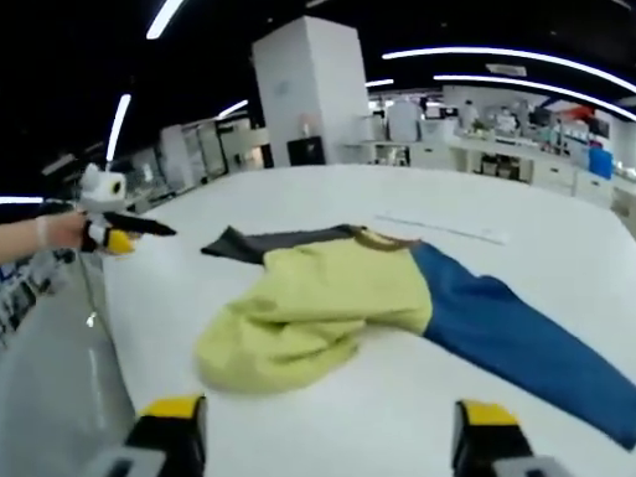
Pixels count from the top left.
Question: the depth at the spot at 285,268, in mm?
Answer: 390mm

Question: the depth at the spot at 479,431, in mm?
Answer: 58mm

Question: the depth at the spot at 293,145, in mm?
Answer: 2818mm

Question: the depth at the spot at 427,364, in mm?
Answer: 211mm

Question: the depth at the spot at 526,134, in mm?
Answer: 4038mm

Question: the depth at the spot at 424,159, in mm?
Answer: 2224mm

